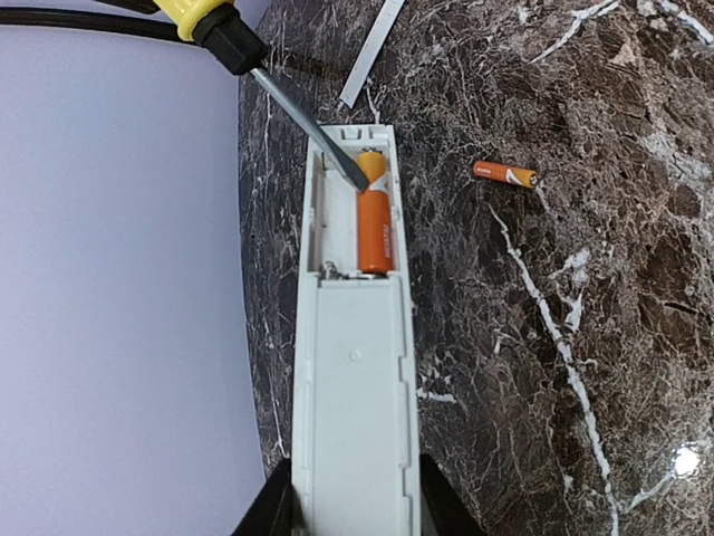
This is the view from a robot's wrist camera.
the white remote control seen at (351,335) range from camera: 91 mm
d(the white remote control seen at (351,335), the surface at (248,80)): 698 mm
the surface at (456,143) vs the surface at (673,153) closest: the surface at (673,153)
